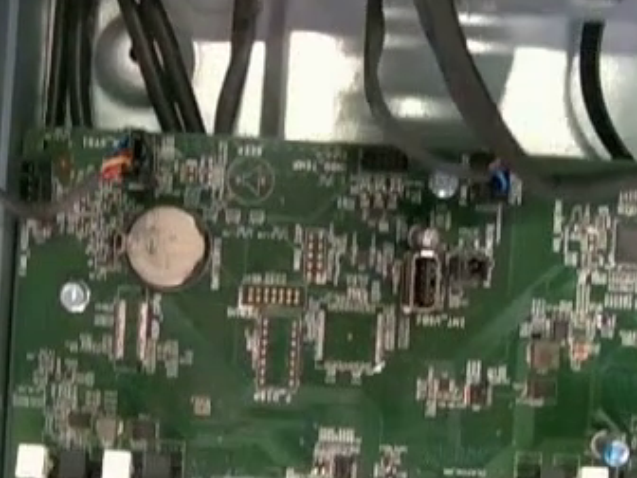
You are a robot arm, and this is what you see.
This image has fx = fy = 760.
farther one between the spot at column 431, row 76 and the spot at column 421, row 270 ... the spot at column 431, row 76
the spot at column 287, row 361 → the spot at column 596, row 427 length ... 8.3cm
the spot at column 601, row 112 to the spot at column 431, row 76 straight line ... 4.7cm
